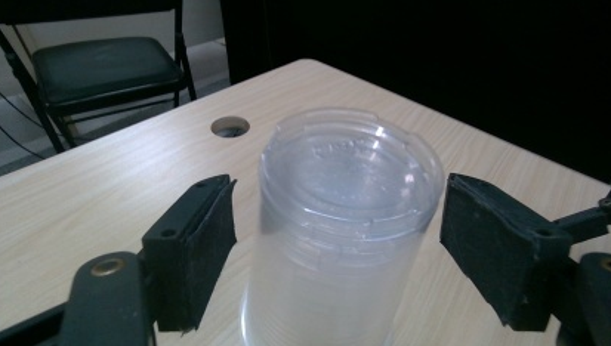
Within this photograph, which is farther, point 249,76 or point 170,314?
point 249,76

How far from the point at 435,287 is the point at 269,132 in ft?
0.856

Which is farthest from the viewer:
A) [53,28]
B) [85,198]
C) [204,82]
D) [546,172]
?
[204,82]

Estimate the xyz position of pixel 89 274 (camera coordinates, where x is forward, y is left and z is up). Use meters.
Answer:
(0.062, 0.042, -0.020)

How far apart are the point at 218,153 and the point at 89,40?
42.53 inches

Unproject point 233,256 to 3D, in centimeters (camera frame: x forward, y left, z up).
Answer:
(27.7, 6.3, -7.2)

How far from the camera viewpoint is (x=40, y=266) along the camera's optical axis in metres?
0.255

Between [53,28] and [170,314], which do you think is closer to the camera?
[170,314]

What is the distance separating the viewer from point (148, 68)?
1.006 meters

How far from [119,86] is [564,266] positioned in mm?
1086

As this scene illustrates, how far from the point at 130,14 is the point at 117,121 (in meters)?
0.662

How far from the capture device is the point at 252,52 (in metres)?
1.468

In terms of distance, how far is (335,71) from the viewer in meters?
0.567

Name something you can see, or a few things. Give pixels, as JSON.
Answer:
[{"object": "upturned cup", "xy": [341, 219]}]

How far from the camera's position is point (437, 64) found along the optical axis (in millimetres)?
932

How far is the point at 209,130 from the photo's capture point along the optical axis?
0.409 m

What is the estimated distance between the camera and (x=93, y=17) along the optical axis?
822 millimetres

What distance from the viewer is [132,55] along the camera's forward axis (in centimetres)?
106.3
